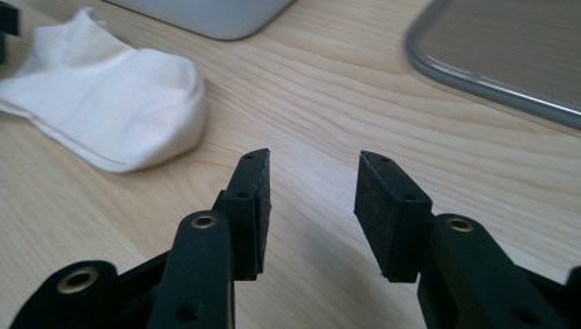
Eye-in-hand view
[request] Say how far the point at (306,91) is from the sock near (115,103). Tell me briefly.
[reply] Looks like 12 cm.
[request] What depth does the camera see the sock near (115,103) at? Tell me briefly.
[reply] Estimated at 19 cm.
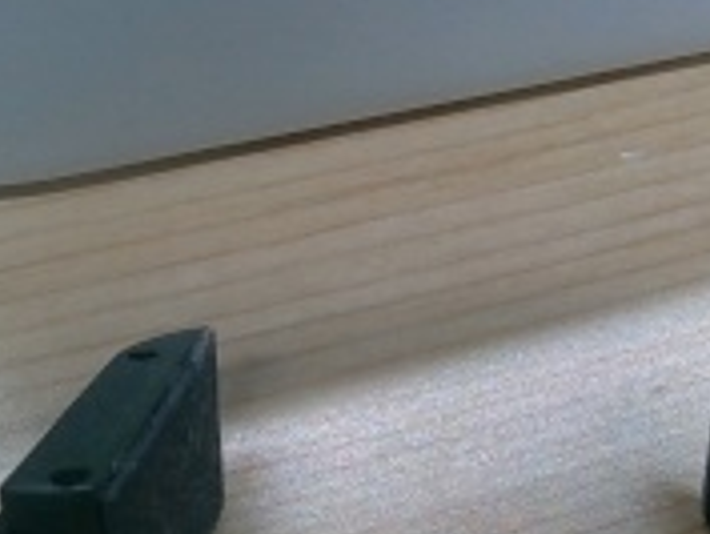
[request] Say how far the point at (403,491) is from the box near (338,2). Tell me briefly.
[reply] Looks like 6 cm.
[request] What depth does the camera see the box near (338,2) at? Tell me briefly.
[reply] Estimated at 12 cm.
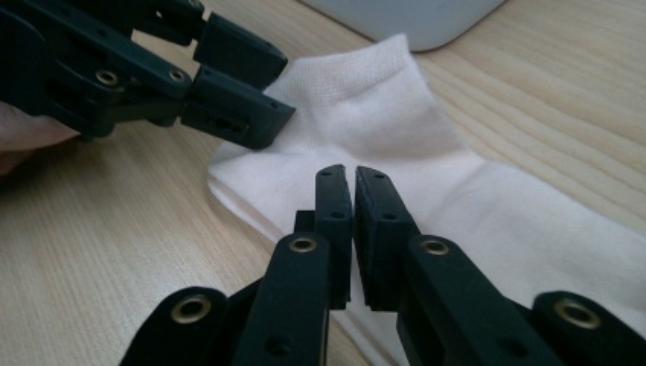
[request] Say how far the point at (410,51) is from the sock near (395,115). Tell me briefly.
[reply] Looks like 7 cm.
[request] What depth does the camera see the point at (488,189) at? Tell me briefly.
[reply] Estimated at 11 cm.
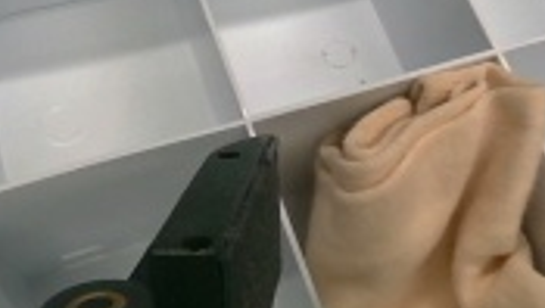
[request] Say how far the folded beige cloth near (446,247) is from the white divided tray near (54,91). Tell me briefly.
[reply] Looks like 12 cm.
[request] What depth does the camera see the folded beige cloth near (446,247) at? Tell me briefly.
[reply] Estimated at 16 cm.
